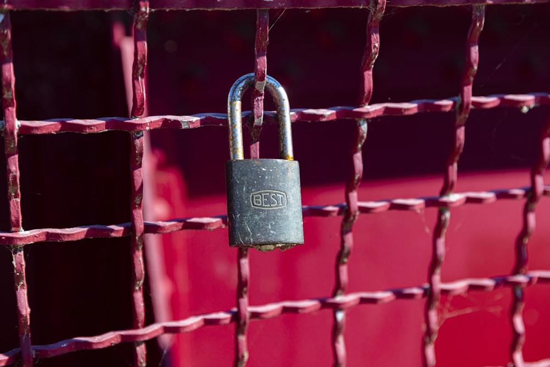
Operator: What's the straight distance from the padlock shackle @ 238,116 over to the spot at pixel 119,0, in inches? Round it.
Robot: 3 inches
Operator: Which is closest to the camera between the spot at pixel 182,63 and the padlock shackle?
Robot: the padlock shackle
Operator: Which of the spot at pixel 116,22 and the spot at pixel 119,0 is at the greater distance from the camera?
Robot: the spot at pixel 116,22
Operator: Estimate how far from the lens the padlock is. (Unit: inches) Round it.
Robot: 17 inches
